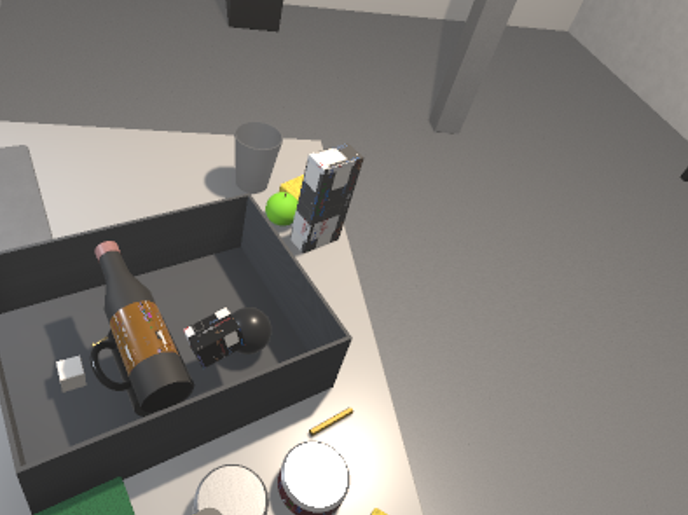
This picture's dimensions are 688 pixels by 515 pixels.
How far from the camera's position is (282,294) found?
88.0 cm

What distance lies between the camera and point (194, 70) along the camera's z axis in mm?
2502

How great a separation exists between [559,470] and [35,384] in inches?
51.66

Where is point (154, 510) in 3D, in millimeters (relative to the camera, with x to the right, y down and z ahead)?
(-221, 291, 662)

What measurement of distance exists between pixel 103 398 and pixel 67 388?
0.048 metres

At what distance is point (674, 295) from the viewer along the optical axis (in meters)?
2.148

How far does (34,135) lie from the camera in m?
1.049

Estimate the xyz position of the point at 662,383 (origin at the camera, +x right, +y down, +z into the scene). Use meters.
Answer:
(0.953, 0.374, 1.844)

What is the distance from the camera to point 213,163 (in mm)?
1113

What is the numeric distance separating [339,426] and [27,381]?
41.6cm

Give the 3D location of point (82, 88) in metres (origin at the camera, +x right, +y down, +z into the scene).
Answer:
(-1.077, -0.696, 2.226)

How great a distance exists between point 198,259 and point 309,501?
426 millimetres

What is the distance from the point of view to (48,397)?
71.4cm

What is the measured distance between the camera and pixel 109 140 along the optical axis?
1088mm

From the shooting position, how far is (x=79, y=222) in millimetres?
927

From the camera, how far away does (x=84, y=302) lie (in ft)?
2.694
